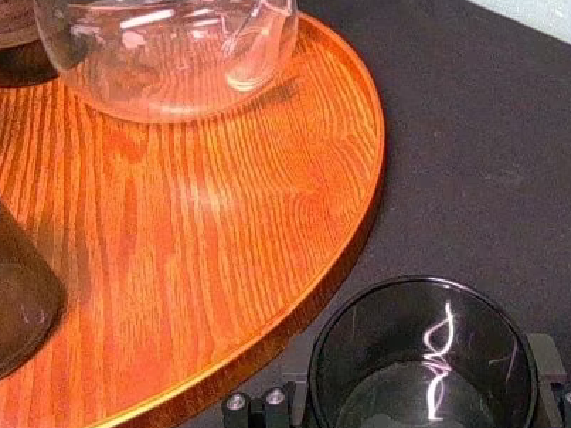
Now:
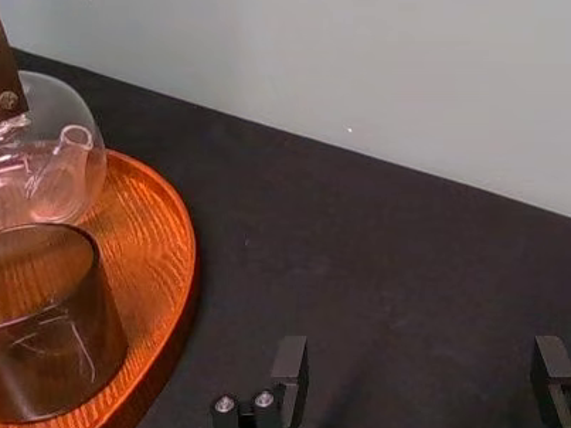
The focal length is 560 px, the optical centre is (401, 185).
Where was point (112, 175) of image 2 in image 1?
[301, 39]
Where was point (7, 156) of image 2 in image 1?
[205, 10]
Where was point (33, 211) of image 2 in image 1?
[227, 74]
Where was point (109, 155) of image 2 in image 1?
[300, 18]
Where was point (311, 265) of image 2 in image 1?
[504, 172]
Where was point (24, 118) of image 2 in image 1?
out of view
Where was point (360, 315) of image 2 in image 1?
[557, 240]
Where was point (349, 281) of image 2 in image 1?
[546, 197]
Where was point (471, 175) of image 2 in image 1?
out of view
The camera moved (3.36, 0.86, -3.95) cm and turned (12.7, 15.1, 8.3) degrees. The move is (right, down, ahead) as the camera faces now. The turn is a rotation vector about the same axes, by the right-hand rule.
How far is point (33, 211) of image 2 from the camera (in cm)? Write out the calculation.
Same point in image 1: (227, 74)
Lens distortion: small
Corrected for the turn = (227, 74) rotated by (-12.7, -15.1, -8.3) degrees = (43, 234)
Shift in y = 234 - 211 = 23 px
Pixels from centre = 234 - 185 = 49 px
Depth = (focal length · move down - pixels from centre · move ahead) / shift = (560 · 0.86 - 49 · (-3.95)) / 23 = (481.6 - (-193.55)) / 23 = 675.15 / 23 = 29.4 cm
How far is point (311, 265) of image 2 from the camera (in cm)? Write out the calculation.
Same point in image 1: (504, 172)
Lens distortion: small
Corrected for the turn = (504, 172) rotated by (-12.7, -15.1, -8.3) degrees = (362, 293)
Shift in x = 362 - 311 = 51 px
Pixels from centre = 362 - 401 = -39 px
Depth = (focal length · move right - pixels from centre · move ahead) / shift = (560 · 3.36 - (-39) · (-3.95)) / 51 = (1881.6 - 154.05) / 51 = 1727.55 / 51 = 33.9 cm
